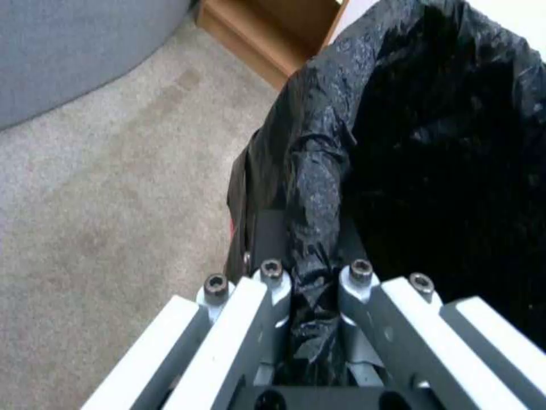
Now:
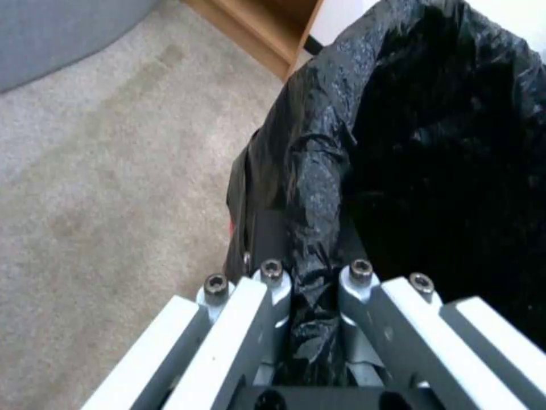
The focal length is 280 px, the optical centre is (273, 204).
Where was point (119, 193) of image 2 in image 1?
[141, 213]
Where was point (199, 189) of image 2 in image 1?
[215, 209]
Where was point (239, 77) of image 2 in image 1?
[253, 100]
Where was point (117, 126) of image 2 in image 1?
[139, 147]
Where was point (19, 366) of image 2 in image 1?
[51, 377]
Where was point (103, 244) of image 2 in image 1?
[126, 261]
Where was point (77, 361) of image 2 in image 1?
[103, 375]
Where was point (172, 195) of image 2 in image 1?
[190, 215]
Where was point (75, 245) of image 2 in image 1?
[101, 262]
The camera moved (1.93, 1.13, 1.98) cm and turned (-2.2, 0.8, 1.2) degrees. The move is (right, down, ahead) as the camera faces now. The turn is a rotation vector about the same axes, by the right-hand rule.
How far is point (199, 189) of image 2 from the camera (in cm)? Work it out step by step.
Match in image 1: (215, 209)
Lens distortion: small
Corrected for the turn = (215, 209) rotated by (2.2, -0.8, -1.2) degrees = (211, 200)
Parallax in x = 211 - 199 = 12 px
Pixels from centre = 211 - 273 = -62 px
Depth = (focal length * move right - pixels from centre * move ahead) / parallax = (280 * 1.93 - (-62) * 1.98) / 12 = (540.4 - (-122.76)) / 12 = 663.16 / 12 = 55.3 cm
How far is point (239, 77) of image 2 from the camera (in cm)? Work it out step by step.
Match in image 1: (253, 100)
Lens distortion: small, but non-square pixels can throw off triangulation
Depth by eye ≈ 80.9 cm
